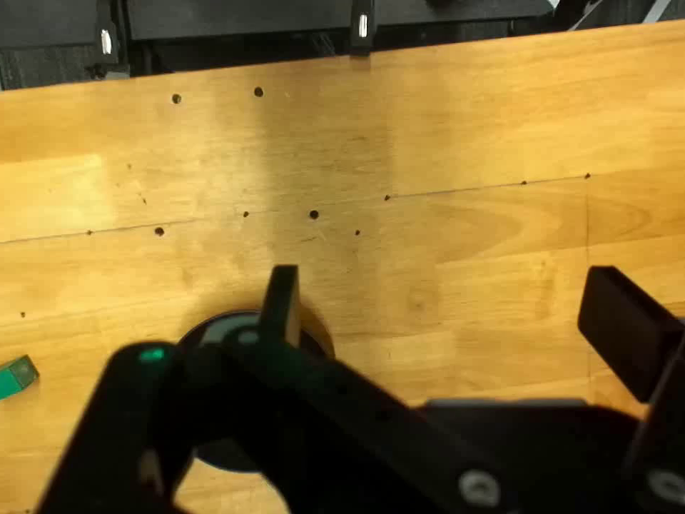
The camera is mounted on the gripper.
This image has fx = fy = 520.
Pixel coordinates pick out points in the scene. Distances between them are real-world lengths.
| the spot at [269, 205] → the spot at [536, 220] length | 27.3 cm |
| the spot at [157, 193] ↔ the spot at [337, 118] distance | 19.5 cm |
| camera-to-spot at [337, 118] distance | 51.5 cm |
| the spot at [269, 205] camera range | 52.9 cm |
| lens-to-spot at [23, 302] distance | 54.4 cm |
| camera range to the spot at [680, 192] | 53.2 cm |
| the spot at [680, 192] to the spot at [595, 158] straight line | 9.7 cm |
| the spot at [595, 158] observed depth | 52.4 cm |
